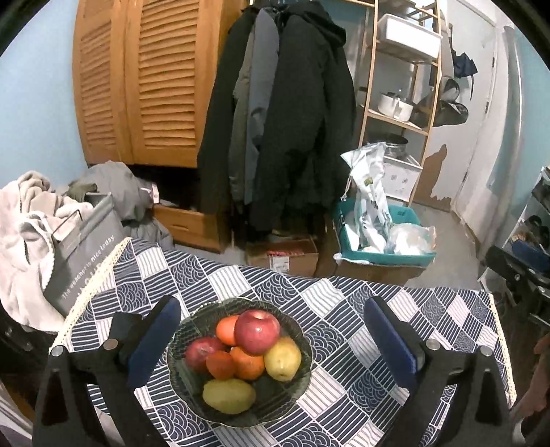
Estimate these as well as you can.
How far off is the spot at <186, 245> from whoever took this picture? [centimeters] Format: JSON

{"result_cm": 101.5}

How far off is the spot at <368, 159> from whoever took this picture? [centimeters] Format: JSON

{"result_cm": 62.7}

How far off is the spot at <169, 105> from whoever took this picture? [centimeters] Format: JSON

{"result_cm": 62.0}

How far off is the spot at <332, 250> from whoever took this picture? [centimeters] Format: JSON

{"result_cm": 74.0}

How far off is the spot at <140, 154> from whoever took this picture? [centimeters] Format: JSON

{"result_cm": 74.4}

